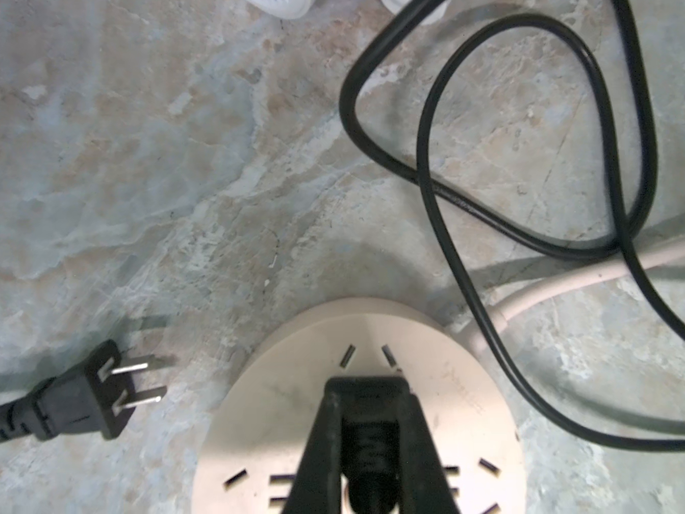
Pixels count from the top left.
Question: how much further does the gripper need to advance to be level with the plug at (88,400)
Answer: 1.0 centimetres

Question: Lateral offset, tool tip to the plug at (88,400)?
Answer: left: 8.9 centimetres

